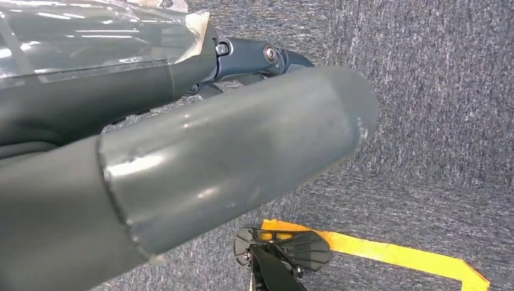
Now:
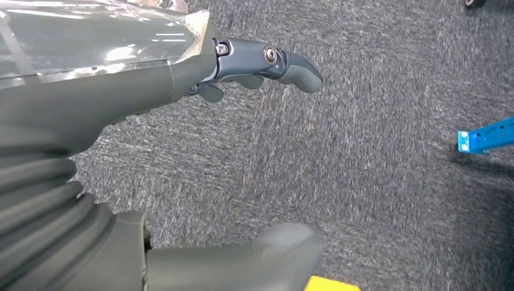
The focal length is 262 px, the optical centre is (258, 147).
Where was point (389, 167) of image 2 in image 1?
[503, 115]
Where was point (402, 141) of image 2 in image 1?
out of view
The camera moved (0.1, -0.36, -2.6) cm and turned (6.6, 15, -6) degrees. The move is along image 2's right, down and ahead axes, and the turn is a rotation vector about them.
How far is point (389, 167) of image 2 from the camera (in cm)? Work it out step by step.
Match in image 1: (503, 115)
Lens distortion: small
Without the rotation = (503, 115) rotated by (-6.6, -15, 6) degrees = (398, 166)
Disparity in x = 398 - 389 = 9 px, too small to triangulate
Depth by eye ≈ 39.7 cm
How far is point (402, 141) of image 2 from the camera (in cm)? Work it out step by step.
Match in image 1: out of view, so can't triangulate
Depth by eye ≈ 40.2 cm
